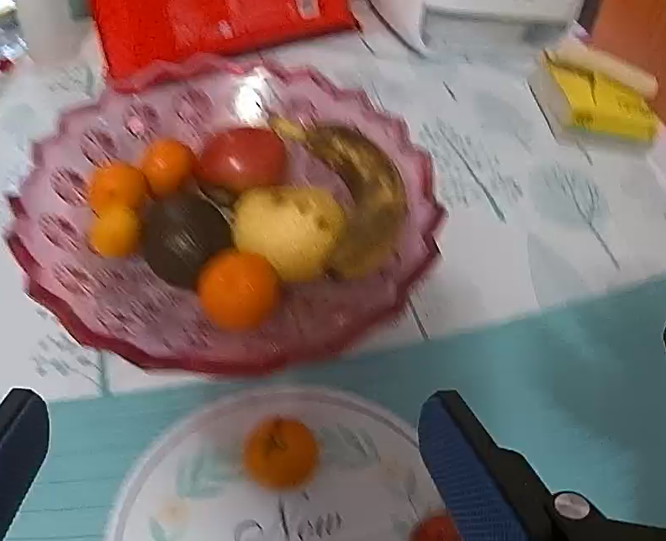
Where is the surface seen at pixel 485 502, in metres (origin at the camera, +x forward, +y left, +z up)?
(0.086, -0.030, -0.042)

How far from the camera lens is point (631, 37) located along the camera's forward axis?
1786mm

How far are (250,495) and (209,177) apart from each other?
0.678 ft

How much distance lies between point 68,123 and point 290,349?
0.239 metres

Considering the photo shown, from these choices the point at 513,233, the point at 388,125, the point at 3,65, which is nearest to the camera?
the point at 388,125

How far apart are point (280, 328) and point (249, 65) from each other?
0.737 ft

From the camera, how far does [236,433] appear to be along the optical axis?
288mm

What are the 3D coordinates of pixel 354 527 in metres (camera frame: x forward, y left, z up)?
(0.265, -0.017, -0.143)

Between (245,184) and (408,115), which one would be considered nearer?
(245,184)

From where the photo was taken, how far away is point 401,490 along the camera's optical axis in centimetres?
28.2

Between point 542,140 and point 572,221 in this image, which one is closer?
point 572,221

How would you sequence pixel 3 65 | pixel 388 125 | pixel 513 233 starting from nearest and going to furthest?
pixel 388 125 → pixel 513 233 → pixel 3 65

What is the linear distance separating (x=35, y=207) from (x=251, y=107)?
0.192 meters

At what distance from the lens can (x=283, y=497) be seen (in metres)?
0.269

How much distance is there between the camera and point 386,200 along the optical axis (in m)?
0.312

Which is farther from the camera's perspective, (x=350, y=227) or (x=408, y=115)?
(x=408, y=115)

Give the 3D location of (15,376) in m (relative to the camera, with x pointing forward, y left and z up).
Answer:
(0.279, 0.199, -0.070)

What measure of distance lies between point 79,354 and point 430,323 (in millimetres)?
235

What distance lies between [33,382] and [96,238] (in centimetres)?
10.3

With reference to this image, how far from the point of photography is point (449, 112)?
505mm

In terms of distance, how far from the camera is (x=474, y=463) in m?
0.092

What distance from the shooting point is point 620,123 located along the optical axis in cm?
48.6

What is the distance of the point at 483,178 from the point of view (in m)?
0.451
